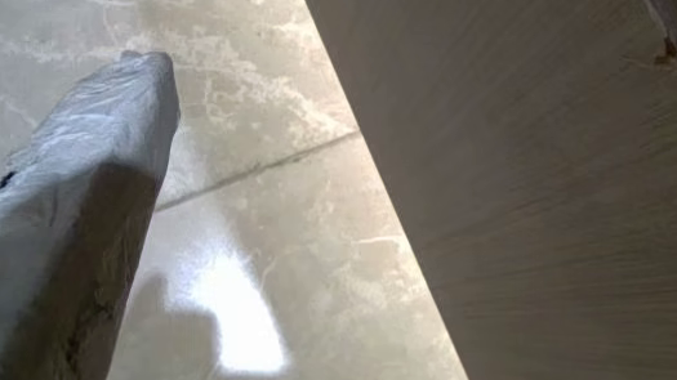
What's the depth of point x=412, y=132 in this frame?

32.3 cm

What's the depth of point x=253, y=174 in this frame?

60.0 cm

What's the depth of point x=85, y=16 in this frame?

60.5 cm

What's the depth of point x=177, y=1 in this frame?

61.4 cm

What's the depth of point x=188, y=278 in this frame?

58.3 cm

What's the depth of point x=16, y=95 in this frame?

59.0 cm

